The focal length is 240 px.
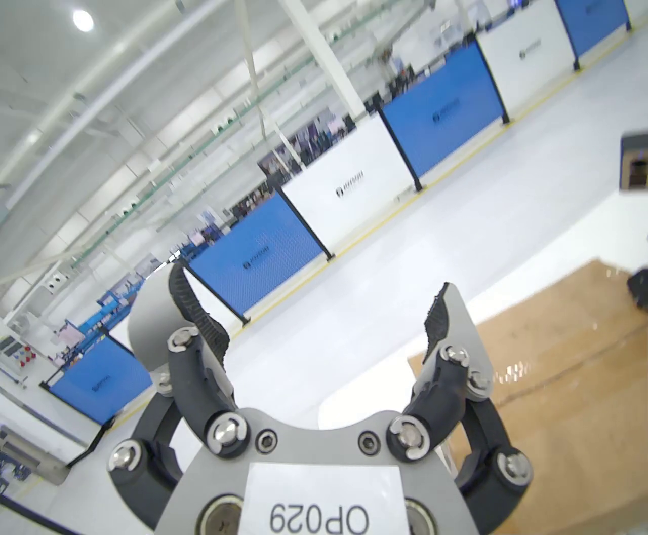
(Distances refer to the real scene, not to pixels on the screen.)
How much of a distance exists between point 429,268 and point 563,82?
3.622m

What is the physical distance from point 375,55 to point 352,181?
1017.2cm

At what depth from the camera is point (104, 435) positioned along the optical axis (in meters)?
3.040

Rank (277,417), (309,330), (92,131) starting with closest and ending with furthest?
(277,417), (309,330), (92,131)

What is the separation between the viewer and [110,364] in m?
2.992

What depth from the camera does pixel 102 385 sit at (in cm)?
305.7

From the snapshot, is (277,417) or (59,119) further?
(59,119)

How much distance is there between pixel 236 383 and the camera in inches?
84.55

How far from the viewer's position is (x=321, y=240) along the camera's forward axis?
3006 millimetres

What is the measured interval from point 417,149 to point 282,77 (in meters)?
5.852

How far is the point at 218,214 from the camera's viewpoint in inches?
370.25

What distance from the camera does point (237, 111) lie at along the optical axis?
7.129m

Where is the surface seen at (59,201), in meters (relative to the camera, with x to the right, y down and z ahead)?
(-7.519, -2.109, 6.629)

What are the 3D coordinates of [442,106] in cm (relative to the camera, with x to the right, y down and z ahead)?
(148.5, -192.8, 269.7)

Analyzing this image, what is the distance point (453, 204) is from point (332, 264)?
1386 millimetres

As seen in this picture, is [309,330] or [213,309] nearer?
[309,330]

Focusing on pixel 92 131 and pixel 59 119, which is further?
pixel 92 131

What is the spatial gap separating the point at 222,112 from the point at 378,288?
7.805m

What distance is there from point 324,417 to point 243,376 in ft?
5.871

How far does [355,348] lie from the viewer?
5.240 feet

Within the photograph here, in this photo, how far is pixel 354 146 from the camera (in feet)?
8.820

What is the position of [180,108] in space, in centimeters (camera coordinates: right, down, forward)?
(-391.3, -480.4, 679.6)

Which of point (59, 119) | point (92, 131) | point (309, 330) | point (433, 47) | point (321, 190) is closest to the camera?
point (309, 330)
